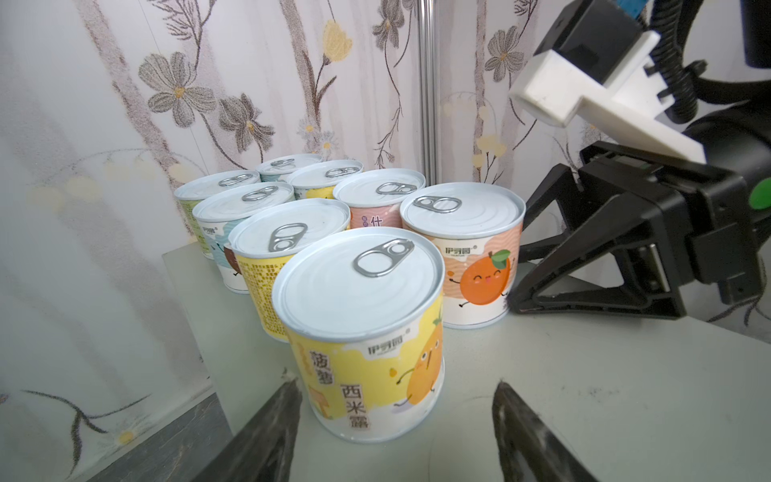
Relative to my gripper, is the yellow can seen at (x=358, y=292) on the left or the right?
left
Based on the wrist camera, what up or down move of the end effector aligns it with the yellow can in cm? A rough figure will do. Count up as positive.
2
Along the line the hand is pointing, how far ahead of the fingertips does the yellow can lie in cm? A rough figure will do.
3
